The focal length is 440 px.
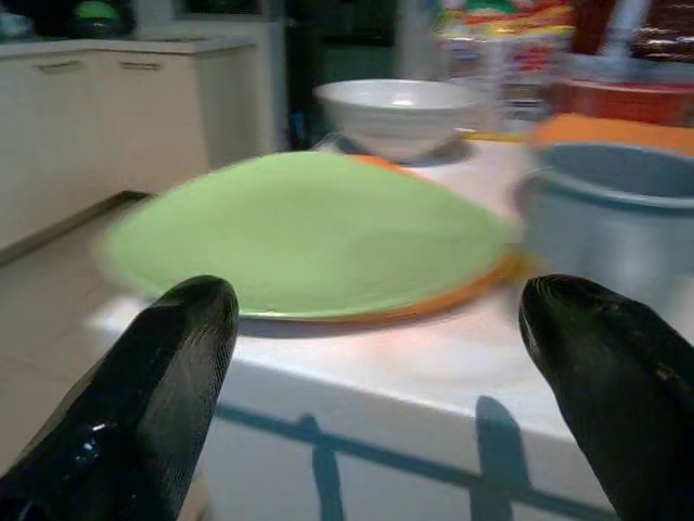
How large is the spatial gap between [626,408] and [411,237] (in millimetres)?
211

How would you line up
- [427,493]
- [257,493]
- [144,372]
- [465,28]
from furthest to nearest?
1. [465,28]
2. [257,493]
3. [427,493]
4. [144,372]

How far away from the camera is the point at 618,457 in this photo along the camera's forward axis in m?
0.070

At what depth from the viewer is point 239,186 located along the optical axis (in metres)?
0.332

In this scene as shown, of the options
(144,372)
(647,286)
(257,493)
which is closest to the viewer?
(144,372)

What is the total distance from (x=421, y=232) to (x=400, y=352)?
10.7cm

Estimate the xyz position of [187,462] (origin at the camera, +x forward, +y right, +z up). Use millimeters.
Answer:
(73, -26, -36)

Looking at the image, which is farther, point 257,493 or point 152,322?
point 257,493

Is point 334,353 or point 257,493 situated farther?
point 257,493

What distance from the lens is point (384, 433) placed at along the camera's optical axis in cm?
18.5

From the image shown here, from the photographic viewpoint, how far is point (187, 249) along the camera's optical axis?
25.1cm

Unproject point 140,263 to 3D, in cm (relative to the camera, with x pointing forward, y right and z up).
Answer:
(22.6, -10.5, -0.6)

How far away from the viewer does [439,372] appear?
0.601ft

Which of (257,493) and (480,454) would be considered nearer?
(480,454)

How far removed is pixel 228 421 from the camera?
21.9 cm

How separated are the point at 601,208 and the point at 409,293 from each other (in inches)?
3.50

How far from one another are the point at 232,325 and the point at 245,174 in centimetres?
26.3

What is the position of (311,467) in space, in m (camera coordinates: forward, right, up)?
(0.220, -0.016, -0.110)

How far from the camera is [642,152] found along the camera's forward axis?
0.679 ft

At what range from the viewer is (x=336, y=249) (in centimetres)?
26.7

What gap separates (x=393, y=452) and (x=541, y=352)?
12.1 centimetres

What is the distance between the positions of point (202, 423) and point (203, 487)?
23.3 centimetres

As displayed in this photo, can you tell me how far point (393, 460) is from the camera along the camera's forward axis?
195mm
